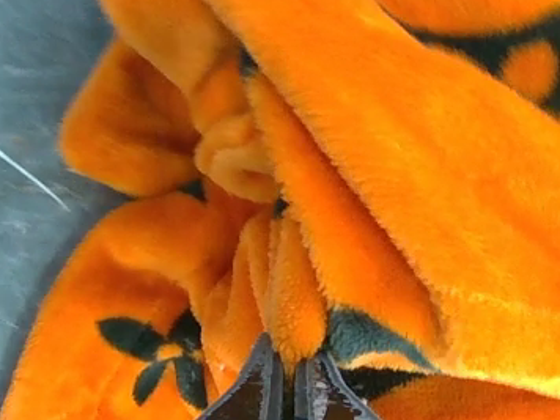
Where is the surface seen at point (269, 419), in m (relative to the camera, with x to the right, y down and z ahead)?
(-0.002, 0.033, 0.093)

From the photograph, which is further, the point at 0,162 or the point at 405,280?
the point at 0,162

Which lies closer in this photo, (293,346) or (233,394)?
(233,394)

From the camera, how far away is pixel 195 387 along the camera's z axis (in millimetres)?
205

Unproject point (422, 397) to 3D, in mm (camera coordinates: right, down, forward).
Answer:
(36, 47, 151)

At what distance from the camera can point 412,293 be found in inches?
5.03

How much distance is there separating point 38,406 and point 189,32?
0.126 meters

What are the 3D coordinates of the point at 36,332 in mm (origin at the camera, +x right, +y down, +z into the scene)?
(-81, 41, 204)

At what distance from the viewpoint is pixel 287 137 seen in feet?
0.466

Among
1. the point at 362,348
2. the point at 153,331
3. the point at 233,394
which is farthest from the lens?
the point at 153,331

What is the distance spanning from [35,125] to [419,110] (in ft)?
0.454

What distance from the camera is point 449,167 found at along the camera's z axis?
13.3 cm

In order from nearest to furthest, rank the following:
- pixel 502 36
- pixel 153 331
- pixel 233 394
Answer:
pixel 233 394 < pixel 502 36 < pixel 153 331

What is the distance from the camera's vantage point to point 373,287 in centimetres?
12.6

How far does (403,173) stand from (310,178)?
20 millimetres

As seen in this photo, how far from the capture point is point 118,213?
212mm

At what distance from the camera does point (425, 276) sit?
0.407 ft

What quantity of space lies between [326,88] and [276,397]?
0.068 meters

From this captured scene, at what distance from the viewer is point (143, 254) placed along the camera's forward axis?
0.660 feet

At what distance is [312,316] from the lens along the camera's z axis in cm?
12.7

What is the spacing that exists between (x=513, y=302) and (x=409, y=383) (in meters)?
0.039

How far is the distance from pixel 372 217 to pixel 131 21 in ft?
0.272
